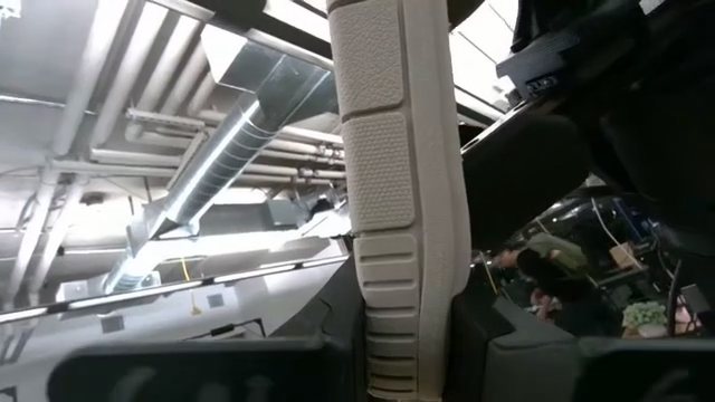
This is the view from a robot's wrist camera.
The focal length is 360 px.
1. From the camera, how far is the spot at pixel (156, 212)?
290.5 centimetres
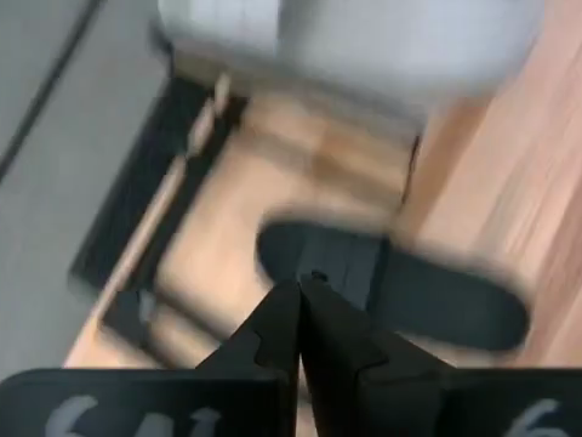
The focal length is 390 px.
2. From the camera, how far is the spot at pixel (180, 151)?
45.2 centimetres
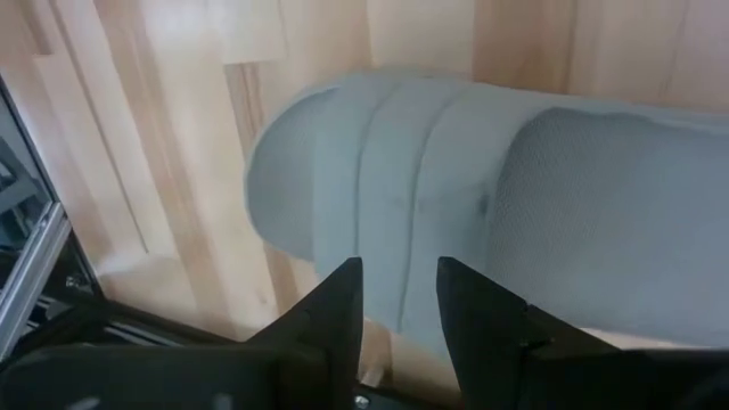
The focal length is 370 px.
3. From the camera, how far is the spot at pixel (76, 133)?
27.9 centimetres
